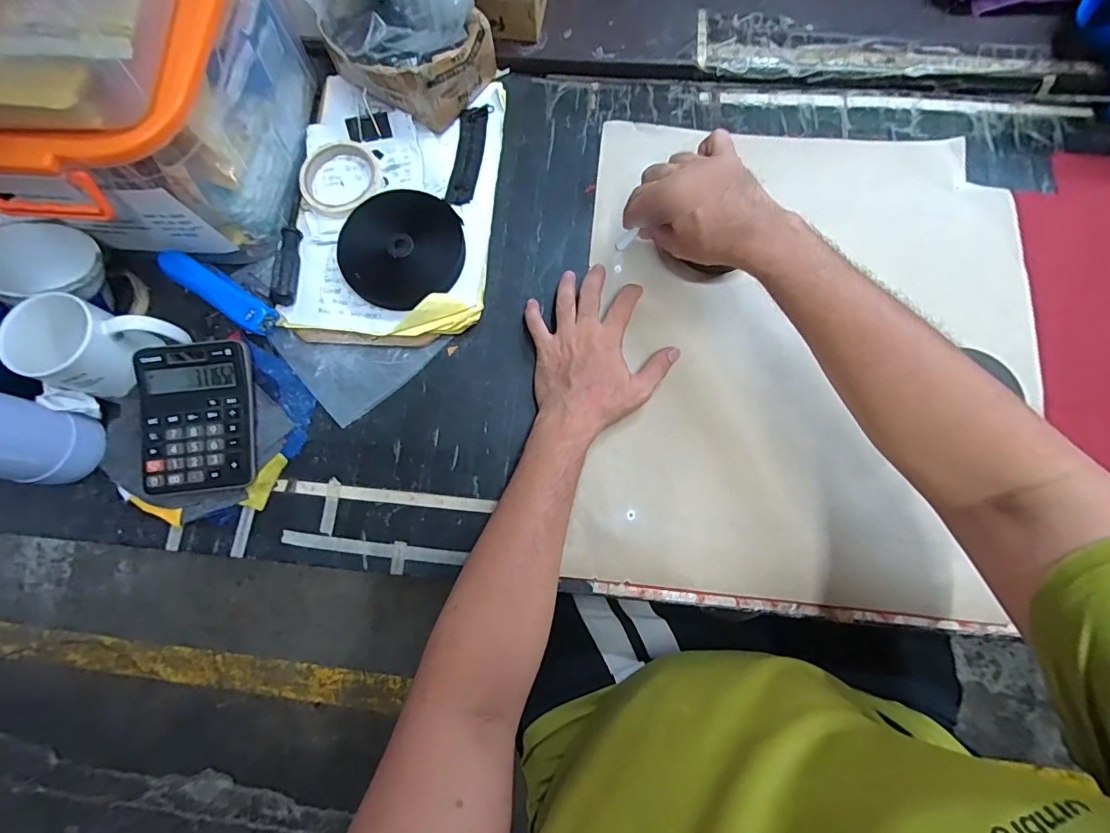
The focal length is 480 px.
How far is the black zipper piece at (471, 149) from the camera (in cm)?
55.9
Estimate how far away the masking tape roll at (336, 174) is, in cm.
54.0
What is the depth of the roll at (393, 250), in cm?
51.6
